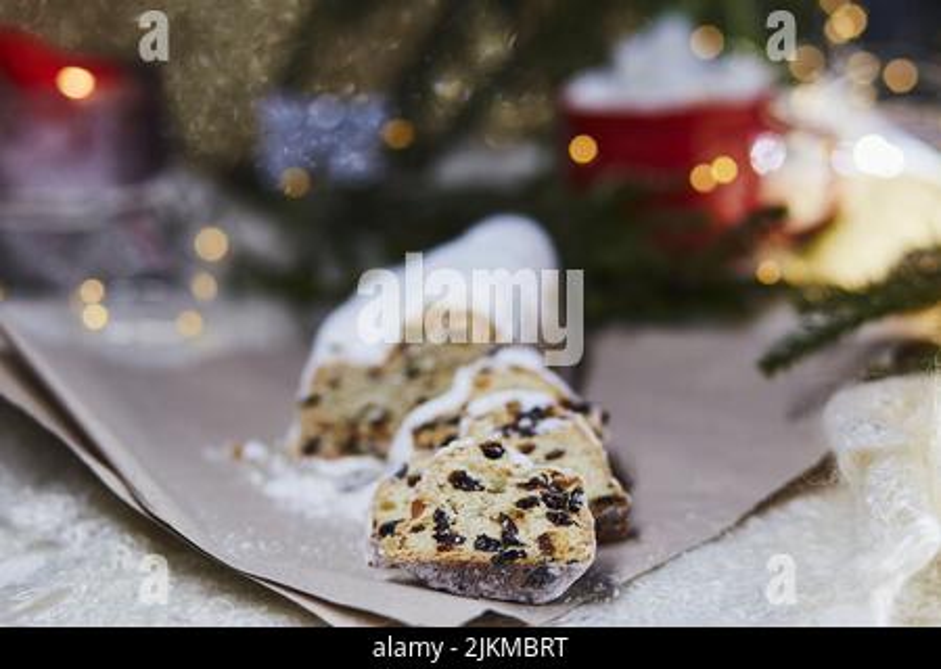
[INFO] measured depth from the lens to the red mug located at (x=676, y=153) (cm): 86.7
